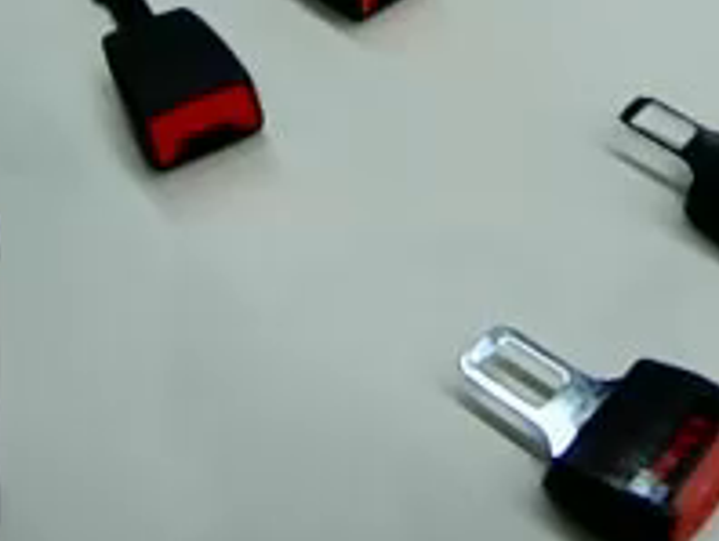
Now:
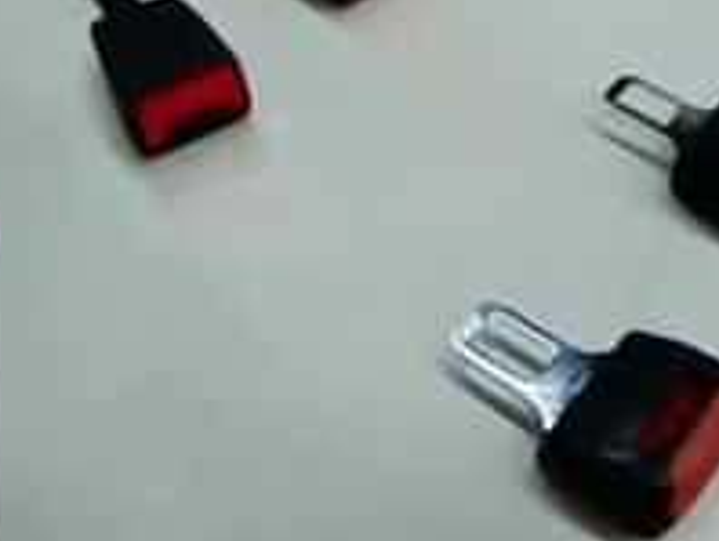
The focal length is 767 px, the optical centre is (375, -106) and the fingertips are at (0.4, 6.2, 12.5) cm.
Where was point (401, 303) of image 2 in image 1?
[411, 320]
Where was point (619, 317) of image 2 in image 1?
[629, 344]
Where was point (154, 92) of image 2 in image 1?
[166, 107]
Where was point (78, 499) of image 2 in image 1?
[82, 504]
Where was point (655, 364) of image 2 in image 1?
[665, 393]
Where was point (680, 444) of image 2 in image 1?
[687, 474]
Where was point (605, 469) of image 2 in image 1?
[610, 496]
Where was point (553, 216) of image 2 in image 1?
[564, 239]
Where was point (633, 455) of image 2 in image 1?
[639, 483]
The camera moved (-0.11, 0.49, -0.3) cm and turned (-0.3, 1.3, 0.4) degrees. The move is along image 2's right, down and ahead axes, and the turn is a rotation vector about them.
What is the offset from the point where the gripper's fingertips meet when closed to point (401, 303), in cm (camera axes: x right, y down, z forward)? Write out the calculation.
In image 1: (411, 320)
Lens distortion: too large to triangulate
Depth ≈ 22.2 cm
Right of the camera ≈ 0.8 cm
Down from the camera ≈ 13.2 cm
From the fingertips = (right, down, depth) - fingertips = (0.8, 13.2, 22.2) - (0.4, 6.2, 12.5) = (0.4, 7.0, 9.7) cm
Would the fingertips close on that exact spot? no
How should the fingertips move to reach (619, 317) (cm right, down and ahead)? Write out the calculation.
In image 1: (629, 344)
Lens distortion: too large to triangulate
Depth ≈ 21.0 cm
Right of the camera ≈ 7.8 cm
Down from the camera ≈ 13.6 cm
From the fingertips = (right, down, depth) - fingertips = (7.8, 13.6, 21.0) - (0.4, 6.2, 12.5) = (7.4, 7.4, 8.5) cm
Would the fingertips close on that exact spot? no
